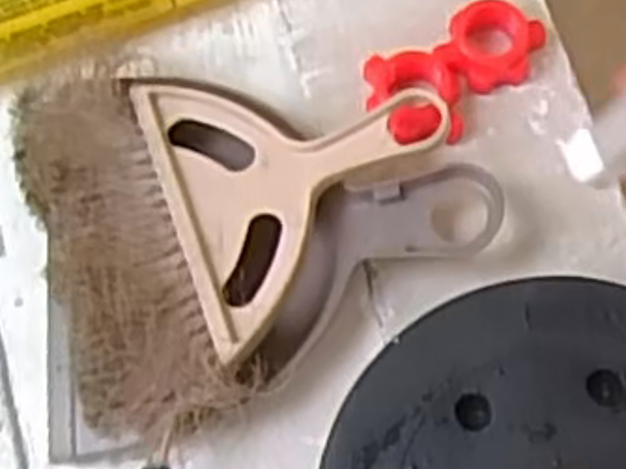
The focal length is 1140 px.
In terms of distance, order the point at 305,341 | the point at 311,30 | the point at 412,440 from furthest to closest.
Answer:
1. the point at 311,30
2. the point at 305,341
3. the point at 412,440

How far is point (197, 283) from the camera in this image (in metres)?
0.453

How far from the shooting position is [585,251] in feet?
1.563

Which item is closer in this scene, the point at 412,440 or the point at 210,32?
the point at 412,440

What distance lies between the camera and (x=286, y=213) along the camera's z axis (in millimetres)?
459

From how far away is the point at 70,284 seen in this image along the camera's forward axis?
0.448 m

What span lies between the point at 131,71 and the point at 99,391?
144mm

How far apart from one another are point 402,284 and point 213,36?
14.6cm

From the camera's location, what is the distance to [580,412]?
423mm

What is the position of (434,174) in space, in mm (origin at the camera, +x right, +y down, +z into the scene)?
(50, -25, 465)

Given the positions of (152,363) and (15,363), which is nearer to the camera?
(152,363)

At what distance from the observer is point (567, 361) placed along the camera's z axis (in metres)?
0.429

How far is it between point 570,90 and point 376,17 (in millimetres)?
95

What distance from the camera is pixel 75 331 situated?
0.444 m

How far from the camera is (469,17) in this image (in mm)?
505

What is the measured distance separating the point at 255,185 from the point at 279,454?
0.109 m

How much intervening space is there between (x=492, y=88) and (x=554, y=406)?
14.9 cm

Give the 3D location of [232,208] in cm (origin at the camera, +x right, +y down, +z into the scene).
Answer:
(-3.2, -1.1, 46.5)

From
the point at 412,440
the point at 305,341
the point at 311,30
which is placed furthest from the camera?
the point at 311,30

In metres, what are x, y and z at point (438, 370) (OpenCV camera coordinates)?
(0.048, 0.052, 0.432)

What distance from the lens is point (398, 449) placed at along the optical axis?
1.393 feet

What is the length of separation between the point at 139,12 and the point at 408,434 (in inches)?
8.67
